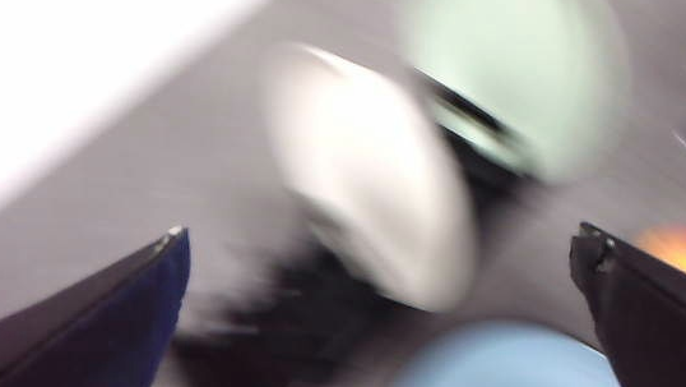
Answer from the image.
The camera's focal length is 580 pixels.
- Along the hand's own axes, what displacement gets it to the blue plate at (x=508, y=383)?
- right: 9.0 cm / down: 24.7 cm / forward: 21.2 cm
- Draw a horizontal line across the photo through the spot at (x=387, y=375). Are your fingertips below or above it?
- above
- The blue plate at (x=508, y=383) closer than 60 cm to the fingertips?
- yes
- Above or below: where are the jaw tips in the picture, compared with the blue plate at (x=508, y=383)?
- above
